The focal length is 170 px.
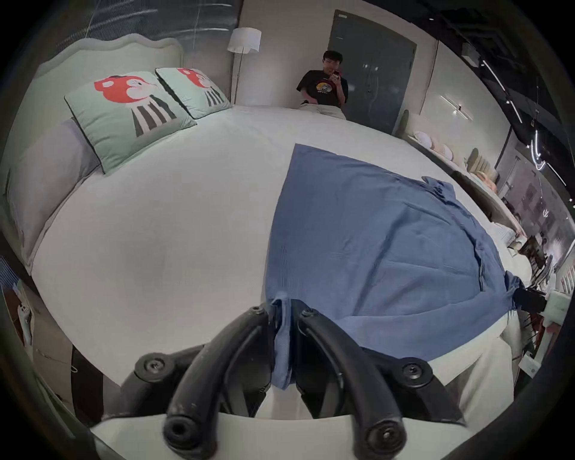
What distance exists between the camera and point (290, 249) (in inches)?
7.31

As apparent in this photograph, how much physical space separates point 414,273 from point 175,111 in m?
0.754

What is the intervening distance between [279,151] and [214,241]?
28.5 cm

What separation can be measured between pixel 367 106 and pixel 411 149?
2.002 m

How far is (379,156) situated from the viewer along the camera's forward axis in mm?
513

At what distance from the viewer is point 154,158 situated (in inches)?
12.10

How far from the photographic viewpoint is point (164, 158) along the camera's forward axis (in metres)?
0.307

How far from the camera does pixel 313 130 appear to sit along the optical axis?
23.91 inches

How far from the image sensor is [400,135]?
2.295 meters

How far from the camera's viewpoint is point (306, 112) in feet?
3.365

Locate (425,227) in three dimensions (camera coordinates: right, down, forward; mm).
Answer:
(253, -4, 249)

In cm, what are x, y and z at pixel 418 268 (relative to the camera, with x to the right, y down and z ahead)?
(17.0, 5.0, 17.7)

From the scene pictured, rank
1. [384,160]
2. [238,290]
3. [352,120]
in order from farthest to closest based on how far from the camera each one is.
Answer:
[352,120] → [384,160] → [238,290]

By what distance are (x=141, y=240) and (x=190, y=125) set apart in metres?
0.576

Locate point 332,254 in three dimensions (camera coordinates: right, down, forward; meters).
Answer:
(0.050, 0.028, 0.186)

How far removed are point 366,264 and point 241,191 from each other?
0.656 ft

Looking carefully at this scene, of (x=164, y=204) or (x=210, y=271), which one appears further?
(x=164, y=204)

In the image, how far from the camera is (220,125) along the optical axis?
0.526 m

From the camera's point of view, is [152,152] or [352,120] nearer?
[152,152]

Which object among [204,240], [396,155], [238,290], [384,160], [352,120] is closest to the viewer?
[238,290]

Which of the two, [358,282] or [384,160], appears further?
[384,160]

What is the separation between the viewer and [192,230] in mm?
185

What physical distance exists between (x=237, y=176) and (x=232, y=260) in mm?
166
